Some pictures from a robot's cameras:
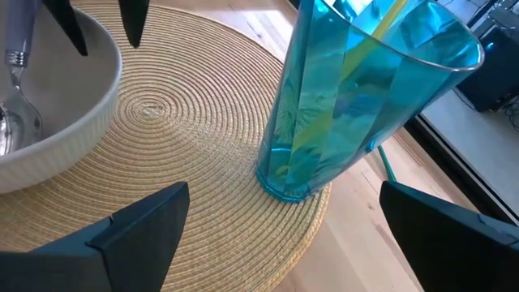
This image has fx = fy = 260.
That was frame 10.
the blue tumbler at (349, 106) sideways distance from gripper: 3.3 cm to the right.
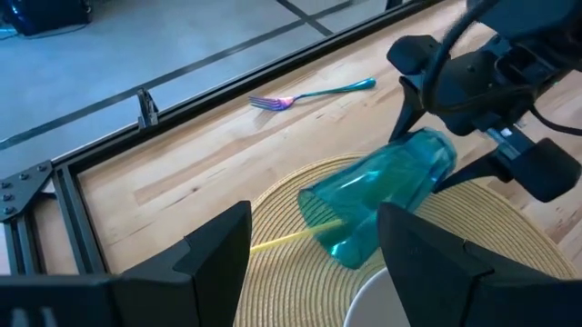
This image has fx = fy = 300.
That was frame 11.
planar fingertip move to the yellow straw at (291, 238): 1.2 cm to the left, then 13.4 cm down.
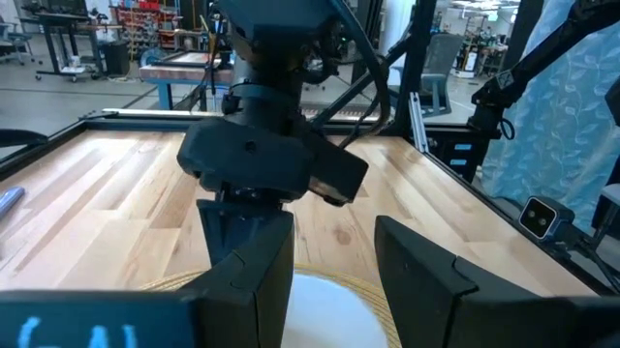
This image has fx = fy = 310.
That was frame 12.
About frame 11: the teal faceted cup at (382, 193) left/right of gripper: Right.
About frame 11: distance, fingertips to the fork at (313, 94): 38.3 cm.
